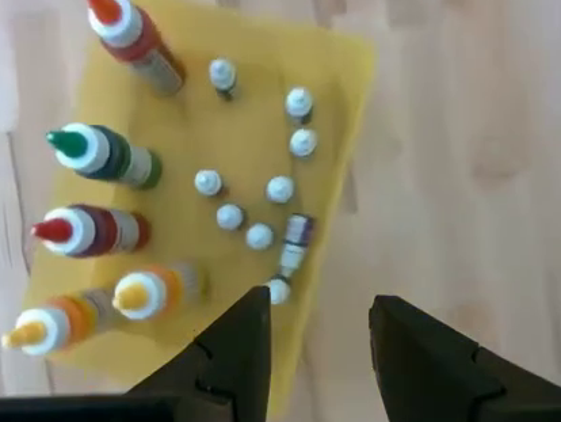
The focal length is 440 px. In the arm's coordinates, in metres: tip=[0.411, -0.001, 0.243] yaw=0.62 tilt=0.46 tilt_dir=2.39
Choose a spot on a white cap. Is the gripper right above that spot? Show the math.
White cap: pixel (304, 139)
Spot straight below the gripper: (329, 286)
Error right in the image ≈ -0.016 m
Error up in the image ≈ 0.101 m
Image right, in the arm's axes = (cos(yaw), sin(yaw)) = (cos(0.62), sin(0.62)) = (0.814, 0.581)
Image up, in the arm's axes = (-sin(yaw), cos(yaw)) = (-0.581, 0.814)
Move = error right * image right + error up * image up = -0.016 * (0.814, 0.581) + 0.101 * (-0.581, 0.814) = (-0.072, 0.073) m
Goal = tip + move = (0.411, -0.001) + (-0.072, 0.073) = (0.339, 0.072) m
Length of the move = sqrt((-0.072)^2 + 0.073^2) = 0.103 m
Lined up (within 0.02 m)? 0.103 >= 0.02, so no
